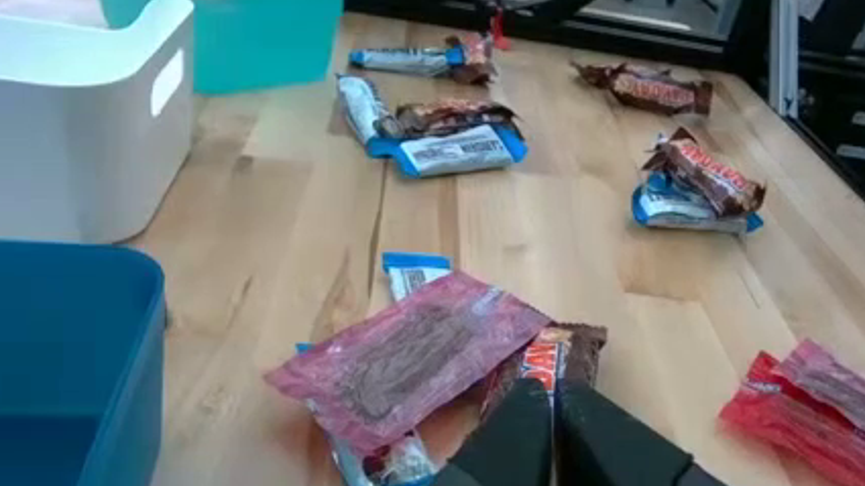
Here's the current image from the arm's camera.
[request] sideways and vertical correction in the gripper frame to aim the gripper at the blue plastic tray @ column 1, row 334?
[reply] 16.7 cm left and 2.9 cm down
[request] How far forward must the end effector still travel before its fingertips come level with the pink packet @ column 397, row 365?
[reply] 13.7 cm
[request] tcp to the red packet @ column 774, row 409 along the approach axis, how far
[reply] 15.8 cm
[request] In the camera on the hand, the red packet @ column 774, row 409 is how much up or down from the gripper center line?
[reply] 9.2 cm down
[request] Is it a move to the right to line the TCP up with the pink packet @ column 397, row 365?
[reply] No
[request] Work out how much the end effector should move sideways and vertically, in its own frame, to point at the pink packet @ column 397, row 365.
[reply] 4.7 cm left and 6.0 cm down
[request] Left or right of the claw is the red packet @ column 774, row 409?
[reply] Right
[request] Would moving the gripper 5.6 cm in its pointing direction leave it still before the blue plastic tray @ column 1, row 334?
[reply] Yes
